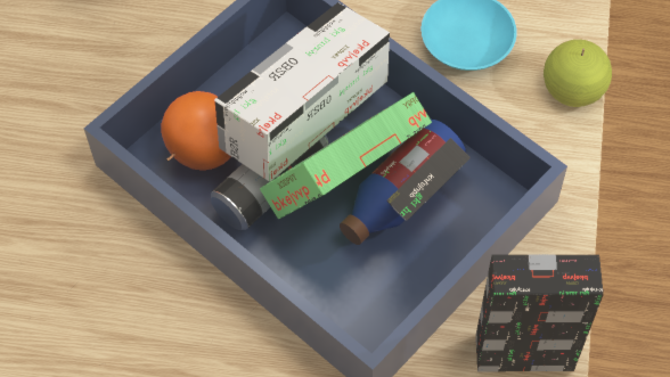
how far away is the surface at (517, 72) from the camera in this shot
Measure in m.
1.51
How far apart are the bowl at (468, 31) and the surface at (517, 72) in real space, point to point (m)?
0.08
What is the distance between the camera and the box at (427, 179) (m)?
1.28
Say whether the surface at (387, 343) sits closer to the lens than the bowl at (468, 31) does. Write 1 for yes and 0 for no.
1
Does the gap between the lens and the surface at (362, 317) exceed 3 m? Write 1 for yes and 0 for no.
0
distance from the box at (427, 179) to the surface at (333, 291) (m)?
0.17
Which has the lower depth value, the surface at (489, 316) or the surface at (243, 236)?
surface at (489, 316)
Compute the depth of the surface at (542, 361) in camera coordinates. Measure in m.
1.31
